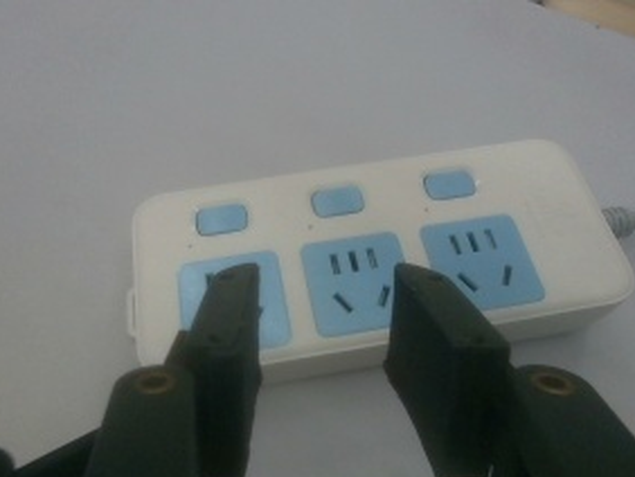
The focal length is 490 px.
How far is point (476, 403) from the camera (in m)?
0.073
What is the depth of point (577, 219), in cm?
17.2
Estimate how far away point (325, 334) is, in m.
0.155
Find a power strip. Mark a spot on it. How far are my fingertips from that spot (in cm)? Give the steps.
Where the fingertips would meet: at (321, 298), depth ~ 11.2 cm
Power strip: at (485, 214), depth ~ 17.4 cm
Forward = object depth - fingertip depth = 17.4 - 11.2 = 6.2 cm
Right of the fingertips ~ 6.3 cm
Down from the fingertips ~ -2.6 cm
Straight-line distance = sqrt(forward**2 + right**2 + down**2) = sqrt(6.2**2 + 6.3**2 + (-2.6)**2) = 9.2 cm
